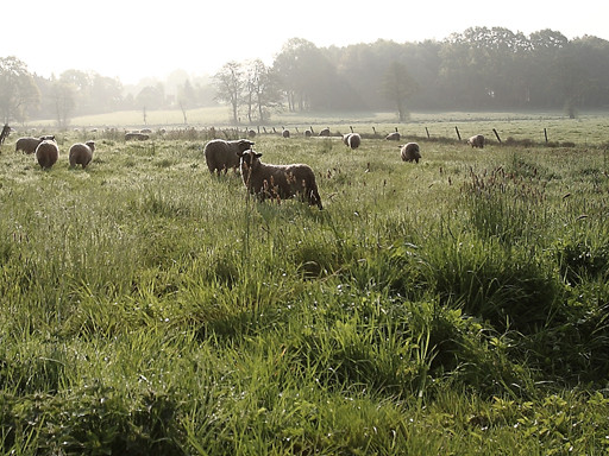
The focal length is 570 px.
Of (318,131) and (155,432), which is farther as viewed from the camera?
(318,131)

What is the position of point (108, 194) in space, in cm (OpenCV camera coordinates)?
(-378, -65, 1071)

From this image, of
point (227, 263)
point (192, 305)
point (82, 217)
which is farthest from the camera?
point (82, 217)

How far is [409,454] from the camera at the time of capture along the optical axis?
2794 millimetres

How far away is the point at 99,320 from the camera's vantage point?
4161 mm

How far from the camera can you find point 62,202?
30.8 ft

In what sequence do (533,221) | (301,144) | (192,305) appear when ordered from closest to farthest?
(192,305)
(533,221)
(301,144)

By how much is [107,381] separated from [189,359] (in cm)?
68

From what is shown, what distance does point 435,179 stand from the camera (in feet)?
48.5

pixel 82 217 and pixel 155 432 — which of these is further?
pixel 82 217

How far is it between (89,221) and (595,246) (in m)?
5.79

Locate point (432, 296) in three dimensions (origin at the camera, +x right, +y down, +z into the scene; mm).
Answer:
(982, 531, 4518)

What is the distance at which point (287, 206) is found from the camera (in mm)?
9216

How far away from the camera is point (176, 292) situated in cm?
472

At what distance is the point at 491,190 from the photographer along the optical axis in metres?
6.99

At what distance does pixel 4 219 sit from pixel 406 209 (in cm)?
545

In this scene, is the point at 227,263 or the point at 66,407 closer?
the point at 66,407

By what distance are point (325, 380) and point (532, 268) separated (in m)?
2.20

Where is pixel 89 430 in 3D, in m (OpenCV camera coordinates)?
(-0.98, 0.92, 2.51)

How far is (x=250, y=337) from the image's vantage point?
151 inches

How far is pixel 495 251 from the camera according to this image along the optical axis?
488 cm

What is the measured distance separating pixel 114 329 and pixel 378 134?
4728 centimetres

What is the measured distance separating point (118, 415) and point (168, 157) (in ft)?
67.9
